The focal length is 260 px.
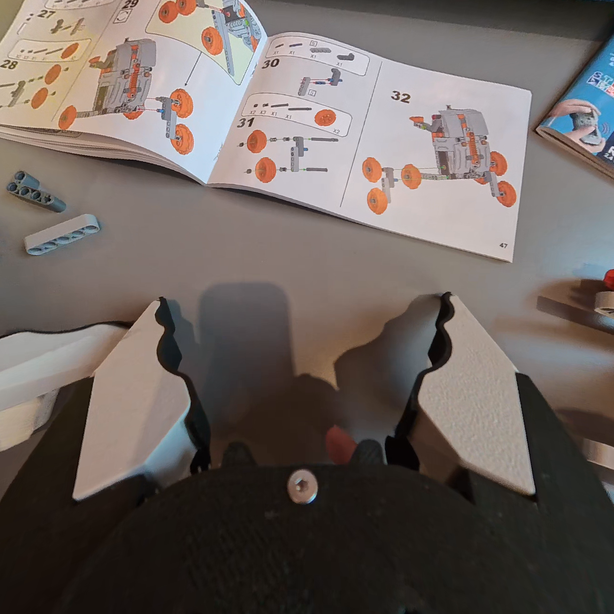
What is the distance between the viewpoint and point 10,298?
0.145m

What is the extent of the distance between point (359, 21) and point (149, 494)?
0.290 meters

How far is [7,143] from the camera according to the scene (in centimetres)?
16.8

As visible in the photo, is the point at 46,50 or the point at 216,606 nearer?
the point at 216,606

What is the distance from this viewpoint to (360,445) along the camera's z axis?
6.0 centimetres

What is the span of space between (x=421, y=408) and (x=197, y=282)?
0.128m

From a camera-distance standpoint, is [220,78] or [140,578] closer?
[140,578]

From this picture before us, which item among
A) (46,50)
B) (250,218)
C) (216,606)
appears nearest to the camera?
(216,606)

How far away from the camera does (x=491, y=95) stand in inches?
6.71

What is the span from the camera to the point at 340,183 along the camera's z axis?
154 millimetres

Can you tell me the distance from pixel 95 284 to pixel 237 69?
0.161 metres

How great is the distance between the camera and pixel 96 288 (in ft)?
0.478

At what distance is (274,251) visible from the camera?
15.0cm

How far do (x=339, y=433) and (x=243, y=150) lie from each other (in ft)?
0.558

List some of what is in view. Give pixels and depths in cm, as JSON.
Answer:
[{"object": "open instruction booklet", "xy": [298, 126], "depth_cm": 16.0}]

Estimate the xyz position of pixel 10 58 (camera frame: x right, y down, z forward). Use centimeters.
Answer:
(-20.6, -17.3, 17.9)

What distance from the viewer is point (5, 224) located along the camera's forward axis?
15.5cm

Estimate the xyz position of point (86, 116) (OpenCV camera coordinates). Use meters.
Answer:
(-0.126, -0.108, 0.147)
